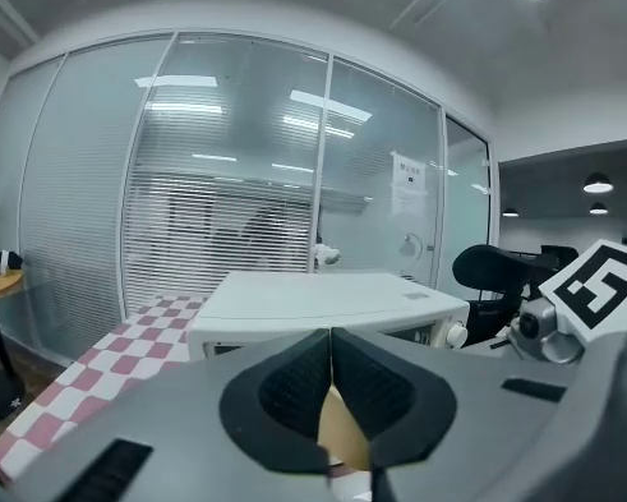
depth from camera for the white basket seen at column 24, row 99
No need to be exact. White basket not found.
What is the distance between the camera and the point at column 199, row 194? No need to be exact. 36 in.
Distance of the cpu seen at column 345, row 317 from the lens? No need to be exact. Cpu not visible.
